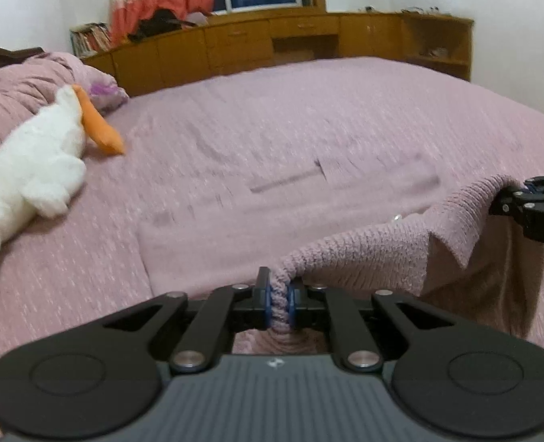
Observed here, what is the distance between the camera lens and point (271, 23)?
2057mm

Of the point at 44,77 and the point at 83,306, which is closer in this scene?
the point at 83,306

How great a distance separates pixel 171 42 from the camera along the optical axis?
1953mm

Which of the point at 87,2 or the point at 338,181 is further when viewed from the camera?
the point at 87,2

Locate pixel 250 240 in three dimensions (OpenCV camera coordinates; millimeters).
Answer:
(-27, 25, 375)

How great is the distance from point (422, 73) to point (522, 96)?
1140 millimetres

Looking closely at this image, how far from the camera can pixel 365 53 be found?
2251 millimetres

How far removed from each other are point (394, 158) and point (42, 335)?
0.614 m

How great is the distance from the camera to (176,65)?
2.059 metres

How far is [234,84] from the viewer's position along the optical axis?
1241mm

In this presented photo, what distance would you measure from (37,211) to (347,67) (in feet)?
4.725

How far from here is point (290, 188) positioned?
477 millimetres

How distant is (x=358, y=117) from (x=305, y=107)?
17.4cm

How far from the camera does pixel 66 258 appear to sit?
1.296 feet

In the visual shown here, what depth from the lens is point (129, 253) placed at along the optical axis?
1.289 feet

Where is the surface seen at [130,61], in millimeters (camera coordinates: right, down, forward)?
(-1138, -1251, 1942)

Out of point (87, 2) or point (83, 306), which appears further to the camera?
point (87, 2)

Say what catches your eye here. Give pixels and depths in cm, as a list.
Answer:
- pink bedspread (312,113): 75.3 cm
